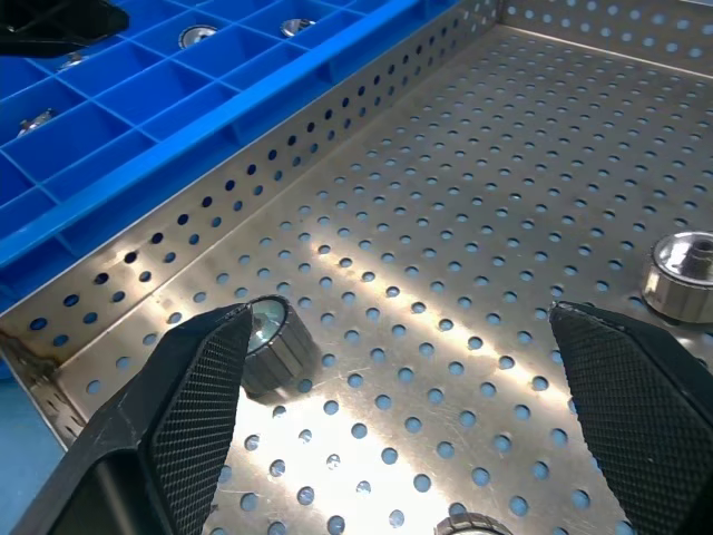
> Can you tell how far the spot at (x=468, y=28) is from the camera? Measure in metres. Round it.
0.36 metres
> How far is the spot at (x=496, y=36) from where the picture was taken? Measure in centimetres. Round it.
38 centimetres
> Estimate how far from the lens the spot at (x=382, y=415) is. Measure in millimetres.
187 millimetres
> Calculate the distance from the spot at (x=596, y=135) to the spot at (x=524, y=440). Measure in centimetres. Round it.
21 centimetres
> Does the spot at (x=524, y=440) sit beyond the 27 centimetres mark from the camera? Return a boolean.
False
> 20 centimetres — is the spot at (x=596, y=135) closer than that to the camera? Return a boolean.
False
